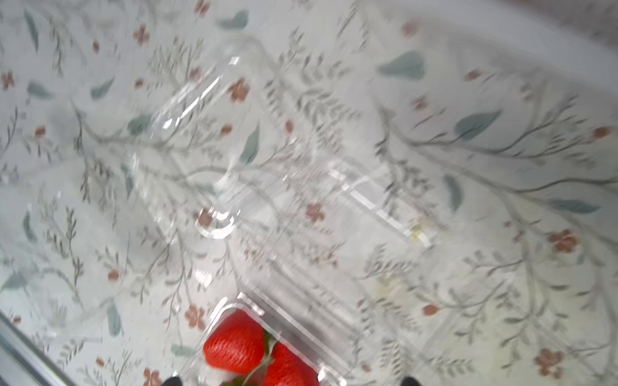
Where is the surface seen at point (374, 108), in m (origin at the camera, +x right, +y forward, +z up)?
(0.046, 0.247, 0.055)

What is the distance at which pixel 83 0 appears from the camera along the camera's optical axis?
0.913ft

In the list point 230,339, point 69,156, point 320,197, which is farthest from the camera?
point 69,156

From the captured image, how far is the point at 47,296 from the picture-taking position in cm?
28.3

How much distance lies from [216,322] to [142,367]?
0.08 meters

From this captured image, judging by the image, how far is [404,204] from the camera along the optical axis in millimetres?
243

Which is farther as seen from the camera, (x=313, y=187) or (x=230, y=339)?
(x=313, y=187)

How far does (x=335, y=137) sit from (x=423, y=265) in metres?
0.10

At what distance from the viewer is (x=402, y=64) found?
24.4 cm

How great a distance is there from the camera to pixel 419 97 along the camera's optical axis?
9.55 inches

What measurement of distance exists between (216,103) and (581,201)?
259 mm

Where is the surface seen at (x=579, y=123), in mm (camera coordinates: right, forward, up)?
(173, 229, 42)

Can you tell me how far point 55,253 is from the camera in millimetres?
282

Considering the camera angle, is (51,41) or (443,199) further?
(51,41)

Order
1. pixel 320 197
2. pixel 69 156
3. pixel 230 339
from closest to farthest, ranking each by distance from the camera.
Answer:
pixel 230 339 < pixel 320 197 < pixel 69 156

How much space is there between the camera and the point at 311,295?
0.25m

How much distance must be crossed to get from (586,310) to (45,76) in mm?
438

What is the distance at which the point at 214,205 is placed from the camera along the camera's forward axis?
0.26m

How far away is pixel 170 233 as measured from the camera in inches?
10.52

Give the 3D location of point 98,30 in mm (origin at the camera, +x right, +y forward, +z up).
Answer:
(-174, 276, 124)

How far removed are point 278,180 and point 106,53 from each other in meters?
0.17

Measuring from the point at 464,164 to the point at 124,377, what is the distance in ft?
1.00

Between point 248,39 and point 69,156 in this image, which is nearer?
point 248,39
